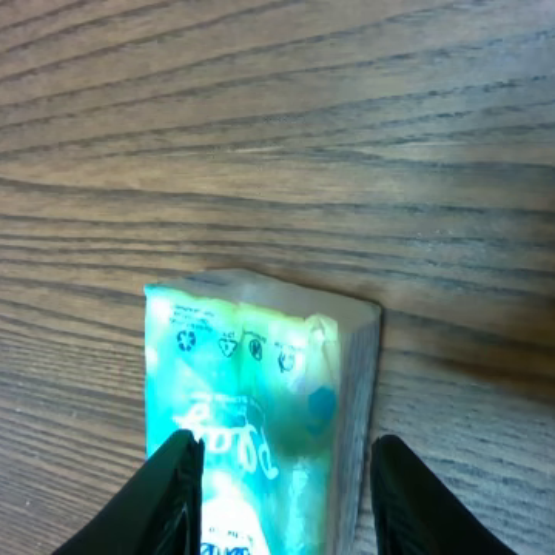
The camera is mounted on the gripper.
the green packet at <241, 359> forward distance from tips along the tool axis	15 mm
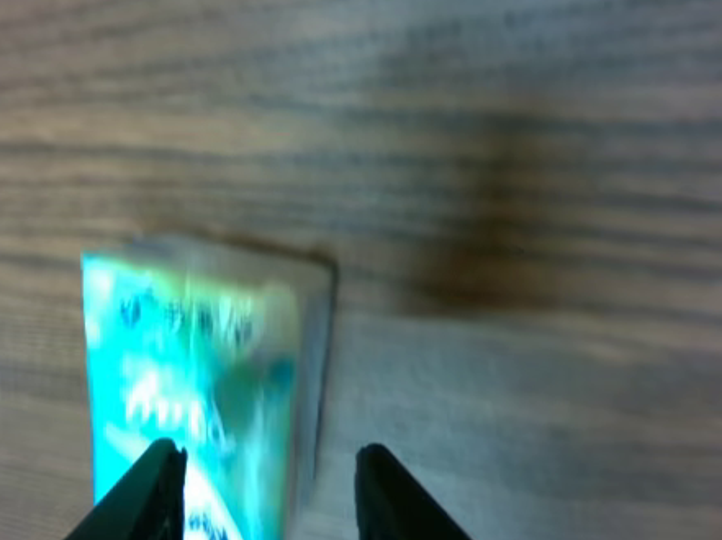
the green packet at <203, 310> forward distance from tips along the tool axis	21 mm
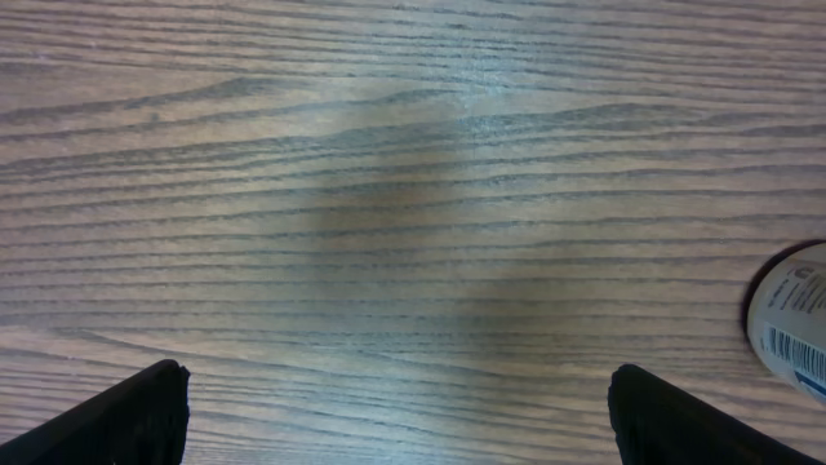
the barcode at <787, 348> forward distance from tips along the tool axis	58 mm
